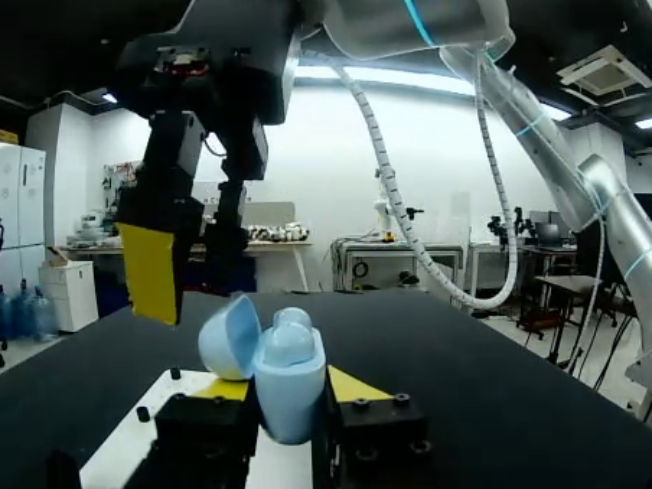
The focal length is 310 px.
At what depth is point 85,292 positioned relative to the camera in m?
2.12

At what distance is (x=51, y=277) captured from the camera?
1815 millimetres

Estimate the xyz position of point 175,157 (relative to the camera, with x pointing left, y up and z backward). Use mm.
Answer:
(50, 30, -91)

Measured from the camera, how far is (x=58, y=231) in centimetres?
244.1

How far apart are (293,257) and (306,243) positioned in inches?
19.13

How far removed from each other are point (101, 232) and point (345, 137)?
288.9cm

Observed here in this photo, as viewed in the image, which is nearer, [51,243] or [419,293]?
[419,293]

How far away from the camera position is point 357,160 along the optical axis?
10.465 ft

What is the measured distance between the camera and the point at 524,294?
8.993 feet

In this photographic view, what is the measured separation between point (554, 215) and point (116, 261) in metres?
5.21

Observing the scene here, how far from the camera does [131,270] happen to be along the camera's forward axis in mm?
93

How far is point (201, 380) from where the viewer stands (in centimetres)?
27.5

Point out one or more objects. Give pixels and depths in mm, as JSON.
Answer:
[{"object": "open case", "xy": [289, 381], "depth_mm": 82}]

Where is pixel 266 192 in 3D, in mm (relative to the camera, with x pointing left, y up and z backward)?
(622, 549, -3124)

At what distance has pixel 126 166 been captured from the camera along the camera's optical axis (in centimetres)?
297.9

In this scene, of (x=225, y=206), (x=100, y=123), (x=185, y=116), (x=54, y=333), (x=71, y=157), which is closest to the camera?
(x=185, y=116)

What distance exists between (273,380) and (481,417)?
0.793 feet

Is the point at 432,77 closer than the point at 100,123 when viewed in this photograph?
Yes
